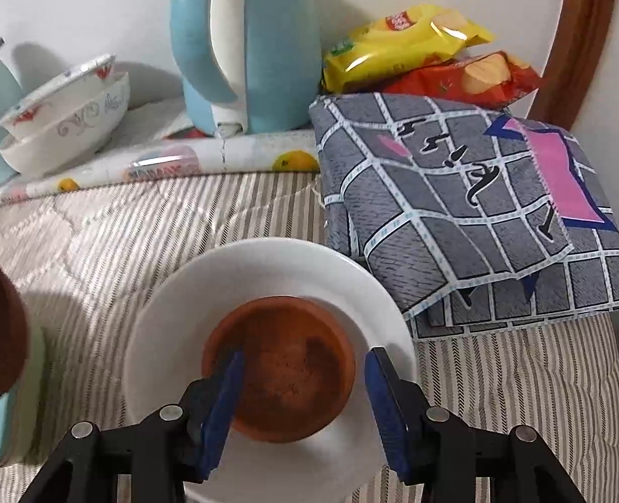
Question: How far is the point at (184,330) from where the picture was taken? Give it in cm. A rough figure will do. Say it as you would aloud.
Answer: Fourteen centimetres.

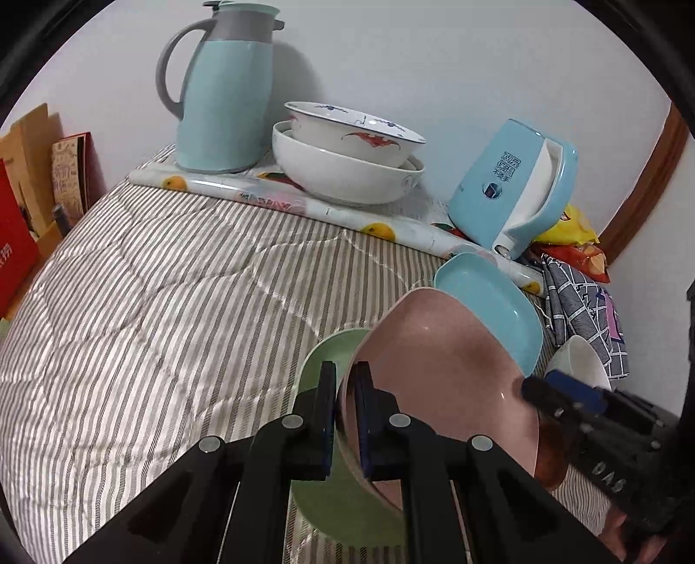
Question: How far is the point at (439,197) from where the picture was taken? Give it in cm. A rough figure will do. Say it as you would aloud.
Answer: Forty-three centimetres.

